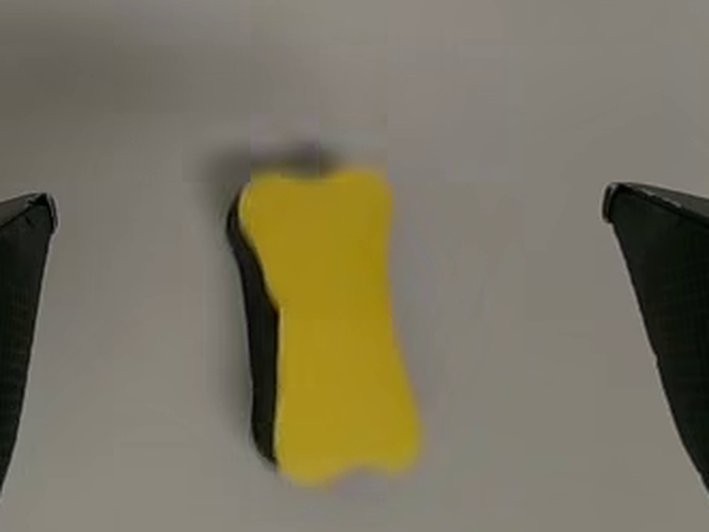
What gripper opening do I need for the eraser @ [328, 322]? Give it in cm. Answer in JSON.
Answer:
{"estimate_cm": 3.4}
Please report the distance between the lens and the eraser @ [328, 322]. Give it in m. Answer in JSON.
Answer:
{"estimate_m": 0.188}
